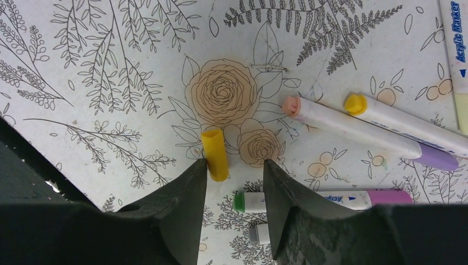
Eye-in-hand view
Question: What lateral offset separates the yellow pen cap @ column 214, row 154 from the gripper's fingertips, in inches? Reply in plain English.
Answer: Relative to the jaws, the side-to-side position of the yellow pen cap @ column 214, row 154 is 0.5 in to the left.

